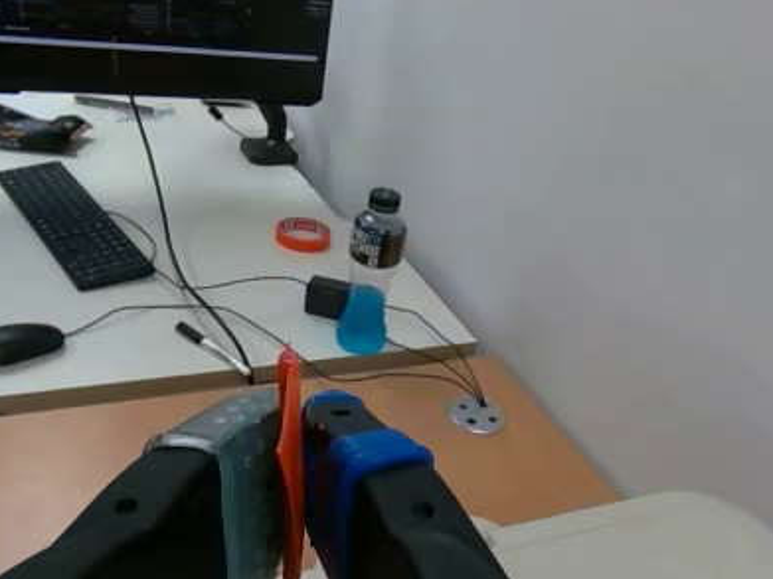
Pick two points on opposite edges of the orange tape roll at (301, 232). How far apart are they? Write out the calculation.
Physical size ≈ 9.2 cm
Edges: (273, 235), (329, 235)
Apparent size = 329 - 273 = 56 px
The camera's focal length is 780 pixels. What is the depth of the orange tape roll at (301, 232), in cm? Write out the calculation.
Depth = focal length * physical size / apparent size = 780 * 9.2 / 56 = 128.1 cm
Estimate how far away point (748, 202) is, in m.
0.71
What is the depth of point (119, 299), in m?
1.06
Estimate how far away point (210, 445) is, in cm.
10.3
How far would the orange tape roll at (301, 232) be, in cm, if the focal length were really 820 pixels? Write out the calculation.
Depth = focal length * physical size / apparent size = 820 * 9.2 / 56 = 134.7 cm
